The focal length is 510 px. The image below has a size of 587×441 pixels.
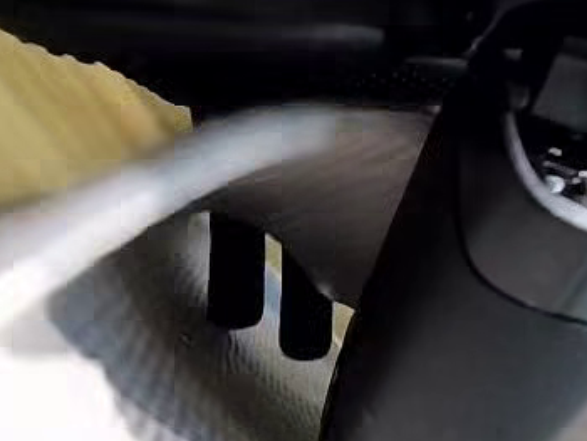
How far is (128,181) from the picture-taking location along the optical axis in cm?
7.4

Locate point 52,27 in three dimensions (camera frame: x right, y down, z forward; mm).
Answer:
(-29, -23, 65)

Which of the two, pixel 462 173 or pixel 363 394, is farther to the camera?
pixel 363 394

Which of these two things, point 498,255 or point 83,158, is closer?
point 498,255

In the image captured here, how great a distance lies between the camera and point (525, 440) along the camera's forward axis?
6.7 cm

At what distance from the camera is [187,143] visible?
0.074 m

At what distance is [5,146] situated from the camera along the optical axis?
5.60 inches

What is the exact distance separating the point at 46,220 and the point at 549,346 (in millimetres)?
65

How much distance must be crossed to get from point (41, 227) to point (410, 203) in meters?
0.046

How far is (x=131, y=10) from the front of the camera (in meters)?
0.060

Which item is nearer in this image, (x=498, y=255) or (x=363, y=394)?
(x=498, y=255)

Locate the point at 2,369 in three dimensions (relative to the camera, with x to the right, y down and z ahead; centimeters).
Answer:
(-3.6, 1.9, 6.9)

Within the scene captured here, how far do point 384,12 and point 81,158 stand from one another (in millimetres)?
127

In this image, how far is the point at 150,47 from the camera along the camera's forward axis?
0.209 feet

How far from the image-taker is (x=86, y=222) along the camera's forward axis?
0.234ft

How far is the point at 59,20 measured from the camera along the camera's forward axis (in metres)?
0.064

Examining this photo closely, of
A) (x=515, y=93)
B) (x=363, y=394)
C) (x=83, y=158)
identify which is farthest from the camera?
(x=83, y=158)

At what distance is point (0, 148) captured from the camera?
5.56 inches

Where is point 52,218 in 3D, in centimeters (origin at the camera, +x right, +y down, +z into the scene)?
(-3.1, 0.0, 7.1)

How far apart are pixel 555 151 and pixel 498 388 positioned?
0.031 m

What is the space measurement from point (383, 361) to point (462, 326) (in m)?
0.014

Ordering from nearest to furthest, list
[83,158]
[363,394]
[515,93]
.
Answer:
[515,93]
[363,394]
[83,158]
